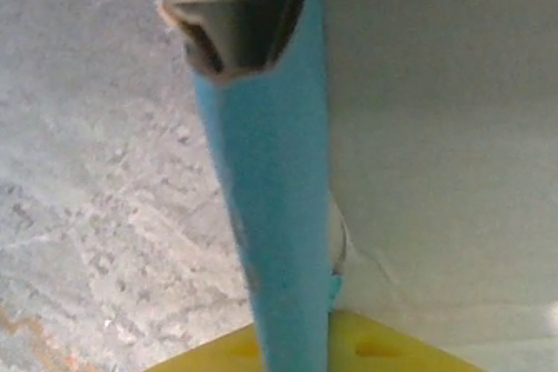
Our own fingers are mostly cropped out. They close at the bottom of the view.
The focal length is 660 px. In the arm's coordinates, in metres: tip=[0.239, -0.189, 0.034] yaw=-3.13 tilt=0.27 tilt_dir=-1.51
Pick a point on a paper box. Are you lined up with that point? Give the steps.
Paper box: at (545, 90)
Spot straight below the gripper: (307, 297)
Error right in the image ≈ 0.037 m
Error up in the image ≈ 0.036 m
Image right, in the arm's axes = (cos(yaw), sin(yaw)) = (cos(-3.13), sin(-3.13)) = (-1.000, -0.012)
Image up, in the arm's axes = (-sin(yaw), cos(yaw)) = (0.012, -1.000)
Move = error right × image right + error up × image up = 0.037 × (-1.000, -0.012) + 0.036 × (0.012, -1.000) = (-0.037, -0.036) m
Target = tip + move = (0.239, -0.189) + (-0.037, -0.036) = (0.202, -0.225) m
Length of the move = √((-0.037)² + (-0.036)²) = 0.052 m
Lined up (within 0.02 m)? 0.052 ≥ 0.02, so no
